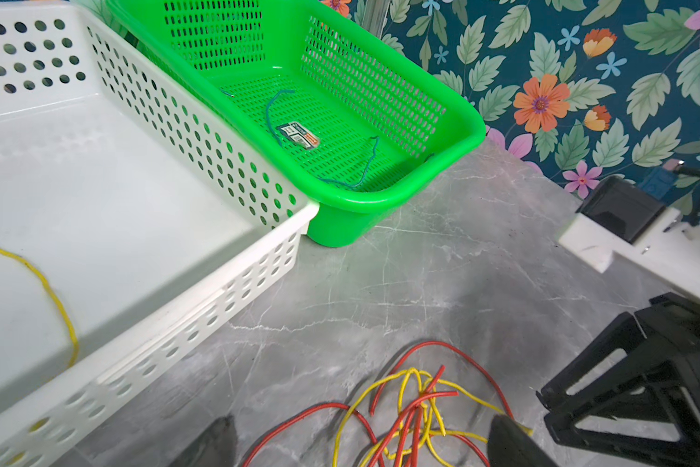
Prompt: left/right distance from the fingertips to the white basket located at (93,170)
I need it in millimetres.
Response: Left: 262 mm.

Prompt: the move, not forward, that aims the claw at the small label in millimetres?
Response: Left: 98 mm / up: 37 mm.

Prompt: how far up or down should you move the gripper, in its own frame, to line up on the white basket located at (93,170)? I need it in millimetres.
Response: Up: 21 mm.

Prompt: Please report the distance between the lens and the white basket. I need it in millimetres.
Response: 297 mm.

